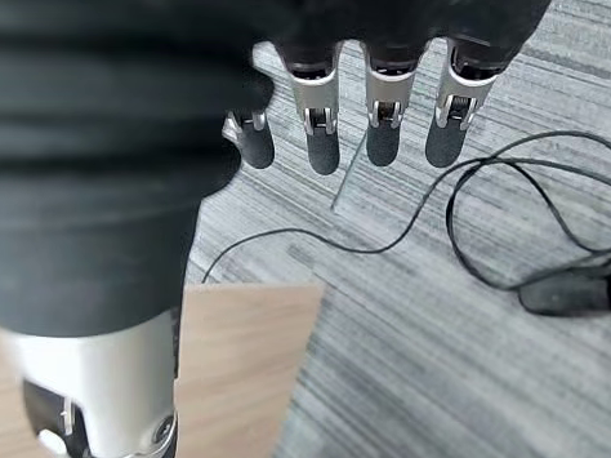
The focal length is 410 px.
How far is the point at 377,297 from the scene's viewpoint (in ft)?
2.258

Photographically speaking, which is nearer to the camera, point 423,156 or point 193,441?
point 193,441

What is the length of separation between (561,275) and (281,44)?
598 mm

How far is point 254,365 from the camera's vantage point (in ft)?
1.896

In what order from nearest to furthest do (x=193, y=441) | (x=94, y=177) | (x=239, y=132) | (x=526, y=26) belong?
1. (x=94, y=177)
2. (x=526, y=26)
3. (x=239, y=132)
4. (x=193, y=441)

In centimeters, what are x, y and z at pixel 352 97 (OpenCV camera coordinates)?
(8.5, -23.6, 74.9)

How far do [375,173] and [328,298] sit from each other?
9.39 inches

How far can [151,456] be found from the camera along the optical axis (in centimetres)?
6.0

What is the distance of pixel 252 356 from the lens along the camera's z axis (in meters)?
0.565

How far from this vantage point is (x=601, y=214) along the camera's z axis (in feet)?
1.812

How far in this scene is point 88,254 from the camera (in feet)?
0.138

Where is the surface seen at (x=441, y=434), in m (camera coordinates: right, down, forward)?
(0.210, 0.317, 0.614)

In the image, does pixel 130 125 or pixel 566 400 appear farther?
pixel 566 400

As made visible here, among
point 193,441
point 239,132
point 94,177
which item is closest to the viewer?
point 94,177

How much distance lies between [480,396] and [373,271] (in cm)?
24.9

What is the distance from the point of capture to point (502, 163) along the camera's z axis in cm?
61.2

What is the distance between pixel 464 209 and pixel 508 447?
35.1cm

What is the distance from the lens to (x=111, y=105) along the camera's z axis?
0.132 feet

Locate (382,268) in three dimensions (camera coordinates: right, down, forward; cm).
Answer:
(13.1, 6.8, 68.9)

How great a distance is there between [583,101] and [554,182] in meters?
0.119

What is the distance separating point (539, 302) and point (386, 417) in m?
0.300

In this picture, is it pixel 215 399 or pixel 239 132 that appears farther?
pixel 215 399

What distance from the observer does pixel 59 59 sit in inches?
1.43
